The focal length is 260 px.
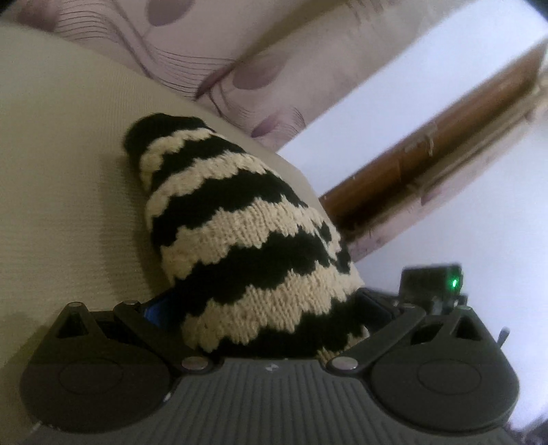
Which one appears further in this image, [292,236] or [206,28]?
[206,28]

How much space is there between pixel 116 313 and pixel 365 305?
0.11m

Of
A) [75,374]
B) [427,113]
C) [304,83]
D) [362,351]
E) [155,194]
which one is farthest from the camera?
[427,113]

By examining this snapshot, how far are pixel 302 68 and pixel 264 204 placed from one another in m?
0.31

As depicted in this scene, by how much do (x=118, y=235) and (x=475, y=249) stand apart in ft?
5.48

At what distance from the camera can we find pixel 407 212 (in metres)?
1.14

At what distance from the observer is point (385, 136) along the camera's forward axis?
0.68 meters

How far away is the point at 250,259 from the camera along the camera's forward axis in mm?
101

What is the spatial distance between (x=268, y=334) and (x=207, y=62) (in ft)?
1.07

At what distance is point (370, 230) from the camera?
118.9 centimetres

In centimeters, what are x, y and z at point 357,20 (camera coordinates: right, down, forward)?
(11.1, -26.9, 23.5)

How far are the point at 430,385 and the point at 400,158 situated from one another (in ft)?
3.26

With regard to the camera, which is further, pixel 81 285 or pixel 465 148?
pixel 465 148

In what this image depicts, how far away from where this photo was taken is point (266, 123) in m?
0.43

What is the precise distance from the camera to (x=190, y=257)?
104 mm

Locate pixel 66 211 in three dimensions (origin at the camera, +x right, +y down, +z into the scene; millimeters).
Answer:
(-103, -8, 98)

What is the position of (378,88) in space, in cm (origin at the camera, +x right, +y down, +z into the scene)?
(23.8, -30.9, 47.1)

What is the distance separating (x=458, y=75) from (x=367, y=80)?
1.329 ft

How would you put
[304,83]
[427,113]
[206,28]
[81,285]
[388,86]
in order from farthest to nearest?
[427,113] > [388,86] > [304,83] > [206,28] > [81,285]

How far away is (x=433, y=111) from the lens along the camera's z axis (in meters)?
0.65

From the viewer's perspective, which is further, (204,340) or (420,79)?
(420,79)

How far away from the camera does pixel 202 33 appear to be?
233 mm

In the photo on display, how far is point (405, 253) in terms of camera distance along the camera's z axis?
141.9 centimetres
